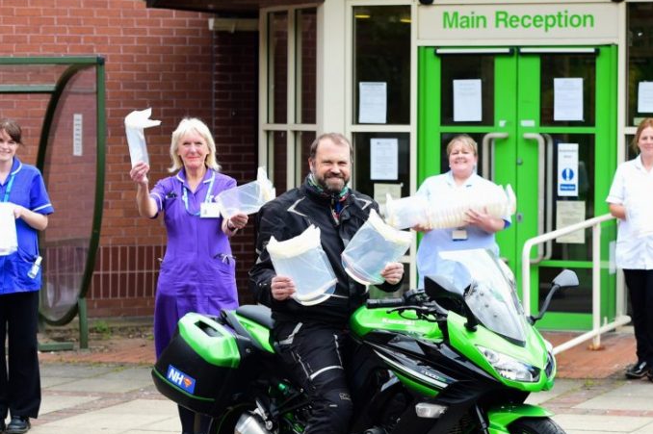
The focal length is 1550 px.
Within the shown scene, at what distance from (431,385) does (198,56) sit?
8.76 m

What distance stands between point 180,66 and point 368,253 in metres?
8.31

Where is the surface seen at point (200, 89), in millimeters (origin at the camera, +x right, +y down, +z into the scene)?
(-1181, -1206, 14715)

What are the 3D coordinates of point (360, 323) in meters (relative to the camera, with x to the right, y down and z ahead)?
(0.15, 0.46, 6.66)

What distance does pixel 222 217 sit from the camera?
844 centimetres

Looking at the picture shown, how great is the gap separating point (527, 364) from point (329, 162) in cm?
131

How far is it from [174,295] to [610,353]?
441cm

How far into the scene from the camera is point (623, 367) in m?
11.1

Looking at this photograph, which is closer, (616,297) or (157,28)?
(616,297)

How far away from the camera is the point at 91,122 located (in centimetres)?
1304

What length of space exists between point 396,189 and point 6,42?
4.04 m

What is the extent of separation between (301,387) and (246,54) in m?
8.33

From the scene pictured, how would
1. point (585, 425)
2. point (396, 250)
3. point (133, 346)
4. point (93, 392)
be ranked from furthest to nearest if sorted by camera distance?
point (133, 346), point (93, 392), point (585, 425), point (396, 250)

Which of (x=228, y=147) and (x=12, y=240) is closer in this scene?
(x=12, y=240)

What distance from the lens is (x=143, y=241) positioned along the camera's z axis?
1461 cm

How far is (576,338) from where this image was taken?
11.6 m

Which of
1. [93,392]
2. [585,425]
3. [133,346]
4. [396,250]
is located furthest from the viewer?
[133,346]

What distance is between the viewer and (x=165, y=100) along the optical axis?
575 inches

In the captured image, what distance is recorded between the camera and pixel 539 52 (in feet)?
41.0

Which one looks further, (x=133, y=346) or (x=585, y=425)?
(x=133, y=346)

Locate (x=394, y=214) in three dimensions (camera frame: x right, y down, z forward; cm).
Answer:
(34, -1, 783)

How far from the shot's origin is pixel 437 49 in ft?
41.9

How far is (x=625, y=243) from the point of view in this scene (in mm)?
10680
